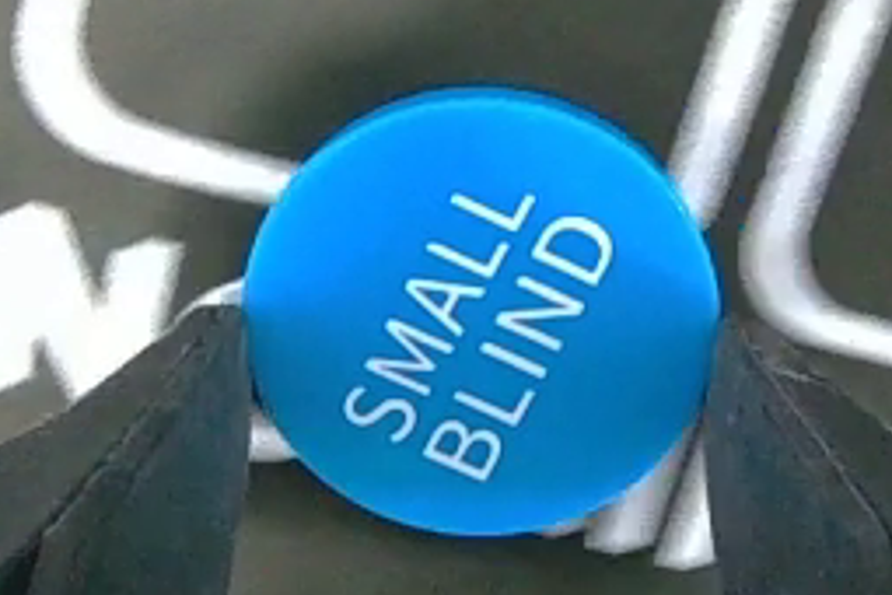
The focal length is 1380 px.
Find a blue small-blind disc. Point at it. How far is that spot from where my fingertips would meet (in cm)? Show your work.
Where the fingertips would meet: pixel (480, 344), depth ≈ 14.9 cm
Blue small-blind disc: pixel (480, 288), depth ≈ 13.7 cm
Ahead = object depth − fingertip depth = 13.7 − 14.9 = -1.2 cm
Right of the fingertips ≈ 0.0 cm
Down from the fingertips ≈ -0.7 cm
Total distance = √(ahead² + right² + down²) = √((-1.2)² + 0.0² + (-0.7)²) = 1.4 cm
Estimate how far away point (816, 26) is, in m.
0.139
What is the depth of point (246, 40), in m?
0.141
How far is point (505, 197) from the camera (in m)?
0.134
